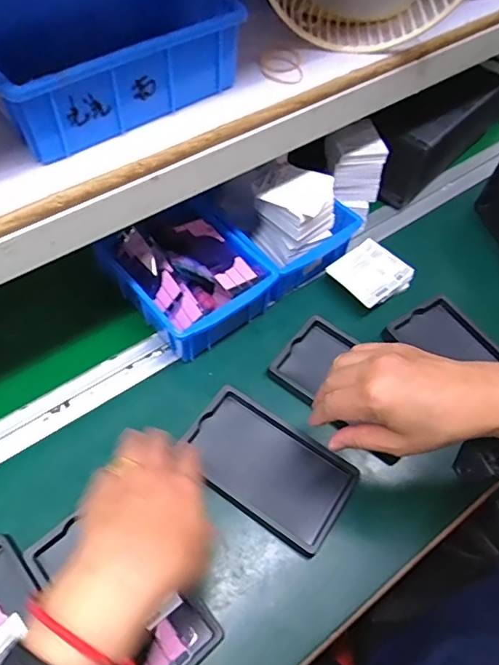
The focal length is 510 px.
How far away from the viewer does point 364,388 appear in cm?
36.0

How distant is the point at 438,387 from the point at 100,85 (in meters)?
0.32

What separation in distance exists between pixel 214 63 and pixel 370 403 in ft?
0.97

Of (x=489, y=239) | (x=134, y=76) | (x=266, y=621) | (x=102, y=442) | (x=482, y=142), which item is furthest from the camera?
(x=482, y=142)

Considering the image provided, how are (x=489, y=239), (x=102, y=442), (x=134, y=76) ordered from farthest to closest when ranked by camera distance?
1. (x=489, y=239)
2. (x=102, y=442)
3. (x=134, y=76)

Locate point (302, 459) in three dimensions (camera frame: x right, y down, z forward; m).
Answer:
(0.053, 0.125, 0.500)

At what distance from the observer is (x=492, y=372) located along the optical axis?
14.39 inches

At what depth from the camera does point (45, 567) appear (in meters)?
0.43

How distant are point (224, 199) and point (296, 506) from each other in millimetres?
364

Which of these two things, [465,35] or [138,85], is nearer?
[138,85]

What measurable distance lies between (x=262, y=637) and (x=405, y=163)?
0.69m

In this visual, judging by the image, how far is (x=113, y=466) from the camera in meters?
0.36

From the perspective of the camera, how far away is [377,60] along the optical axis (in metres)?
0.48

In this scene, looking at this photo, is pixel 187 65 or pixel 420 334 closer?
pixel 187 65

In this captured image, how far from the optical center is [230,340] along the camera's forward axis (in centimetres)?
56.6

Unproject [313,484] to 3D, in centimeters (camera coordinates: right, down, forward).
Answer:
(6.2, 14.5, 48.8)

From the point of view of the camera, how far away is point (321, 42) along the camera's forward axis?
47.6cm

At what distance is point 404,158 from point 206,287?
44.2 cm

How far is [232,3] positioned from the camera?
15.84 inches

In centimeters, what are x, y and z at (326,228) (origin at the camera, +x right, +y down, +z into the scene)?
(8.8, -11.8, 57.7)

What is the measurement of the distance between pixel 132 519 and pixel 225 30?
0.36 m

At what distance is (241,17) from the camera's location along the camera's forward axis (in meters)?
0.40

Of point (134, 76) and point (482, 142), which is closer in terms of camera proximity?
point (134, 76)
